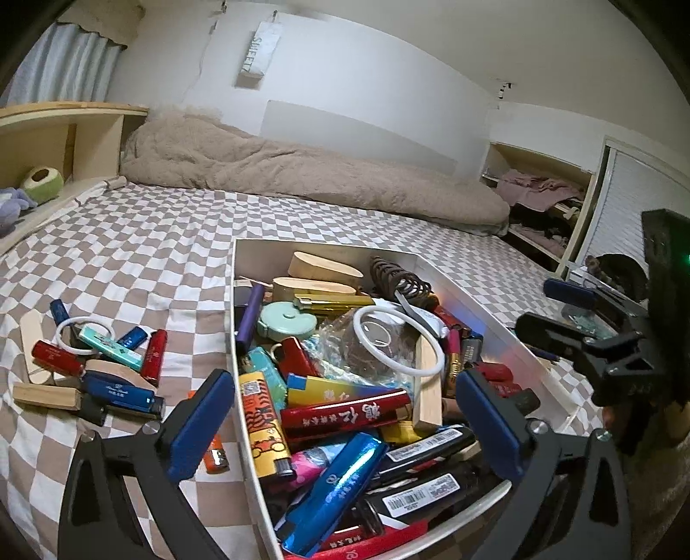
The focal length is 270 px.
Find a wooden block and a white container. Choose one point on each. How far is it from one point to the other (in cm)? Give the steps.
Wooden block: pixel (305, 265), depth: about 28.7 cm
White container: pixel (257, 259), depth: about 29.9 cm
Offset across the image: about 6.0 cm
Depth offset = 29.9 - 28.7 = 1.2 cm
Straight-line distance = sqrt(offset across the image^2 + depth offset^2) = sqrt(6.0^2 + 1.2^2) = 6.1 cm
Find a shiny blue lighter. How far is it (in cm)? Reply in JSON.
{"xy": [310, 520], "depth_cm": 8.8}
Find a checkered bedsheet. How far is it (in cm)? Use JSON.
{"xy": [142, 255], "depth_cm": 38.2}
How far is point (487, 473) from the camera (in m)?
0.125
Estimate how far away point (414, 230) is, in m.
0.985
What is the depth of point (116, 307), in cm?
26.1
